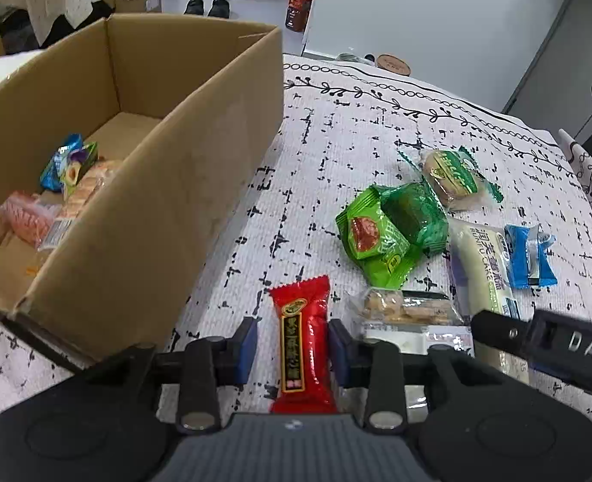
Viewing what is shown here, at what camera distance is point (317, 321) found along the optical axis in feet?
0.434

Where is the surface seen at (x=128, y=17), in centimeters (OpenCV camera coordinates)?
(-12.4, -16.8, 17.1)

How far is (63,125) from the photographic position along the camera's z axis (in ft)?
0.581

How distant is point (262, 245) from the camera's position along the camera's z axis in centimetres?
18.5

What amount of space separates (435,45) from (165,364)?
134.6cm

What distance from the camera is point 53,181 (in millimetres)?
171

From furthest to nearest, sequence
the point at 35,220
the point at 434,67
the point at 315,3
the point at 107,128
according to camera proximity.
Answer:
1. the point at 434,67
2. the point at 315,3
3. the point at 107,128
4. the point at 35,220

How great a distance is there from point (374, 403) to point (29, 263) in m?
0.199

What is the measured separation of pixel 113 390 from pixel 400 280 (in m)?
0.156

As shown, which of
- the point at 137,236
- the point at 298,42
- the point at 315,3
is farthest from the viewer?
the point at 298,42

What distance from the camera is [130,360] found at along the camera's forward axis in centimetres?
7.8

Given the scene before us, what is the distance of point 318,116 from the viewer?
261 mm

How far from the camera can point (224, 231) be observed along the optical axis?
0.187 metres

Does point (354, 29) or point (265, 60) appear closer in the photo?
point (265, 60)

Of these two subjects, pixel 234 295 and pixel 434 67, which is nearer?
pixel 234 295

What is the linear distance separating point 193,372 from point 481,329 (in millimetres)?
137

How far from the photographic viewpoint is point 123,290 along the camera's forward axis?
0.093 metres

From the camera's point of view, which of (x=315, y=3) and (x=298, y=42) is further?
(x=298, y=42)

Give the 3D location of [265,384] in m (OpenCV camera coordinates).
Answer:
(-0.014, 0.068, 0.141)

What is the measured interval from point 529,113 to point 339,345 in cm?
134.4

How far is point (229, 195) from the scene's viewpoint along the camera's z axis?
160 millimetres

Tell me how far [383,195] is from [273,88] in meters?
0.091

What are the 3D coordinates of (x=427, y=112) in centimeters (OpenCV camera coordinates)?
(13.3, -13.1, 28.7)
